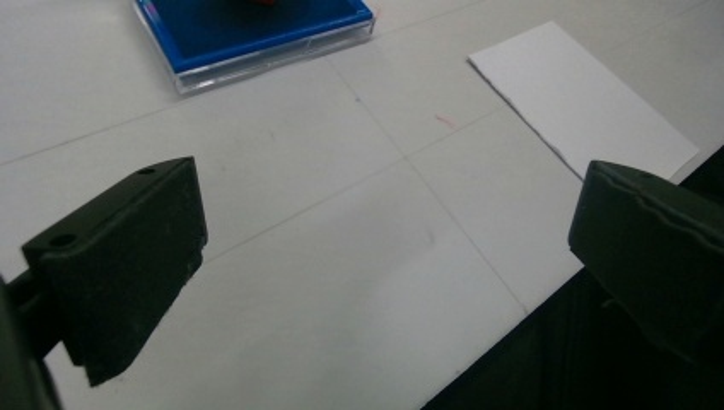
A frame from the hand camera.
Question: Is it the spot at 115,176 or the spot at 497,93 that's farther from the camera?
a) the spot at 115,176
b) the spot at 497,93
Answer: b

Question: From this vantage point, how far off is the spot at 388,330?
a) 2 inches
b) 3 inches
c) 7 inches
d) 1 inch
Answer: c

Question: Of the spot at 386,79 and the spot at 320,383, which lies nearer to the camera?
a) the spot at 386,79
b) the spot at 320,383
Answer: b

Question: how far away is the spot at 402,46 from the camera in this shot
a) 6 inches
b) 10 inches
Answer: b

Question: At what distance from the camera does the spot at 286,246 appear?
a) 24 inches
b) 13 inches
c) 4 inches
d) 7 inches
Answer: d

